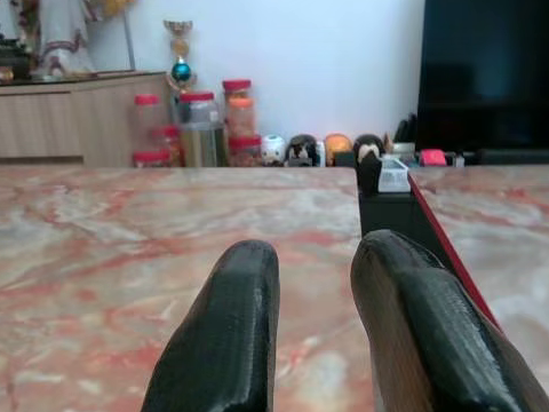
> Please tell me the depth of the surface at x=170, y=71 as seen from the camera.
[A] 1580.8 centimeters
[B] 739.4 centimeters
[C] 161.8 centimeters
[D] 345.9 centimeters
C
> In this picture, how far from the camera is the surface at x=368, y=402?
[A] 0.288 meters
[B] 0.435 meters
A
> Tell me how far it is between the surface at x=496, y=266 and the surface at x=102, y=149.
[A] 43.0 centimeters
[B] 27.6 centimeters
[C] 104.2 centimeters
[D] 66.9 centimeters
C
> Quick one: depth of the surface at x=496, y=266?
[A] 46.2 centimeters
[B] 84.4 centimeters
A
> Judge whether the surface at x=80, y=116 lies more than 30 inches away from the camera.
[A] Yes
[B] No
A
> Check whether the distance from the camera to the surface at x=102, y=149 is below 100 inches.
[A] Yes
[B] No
A
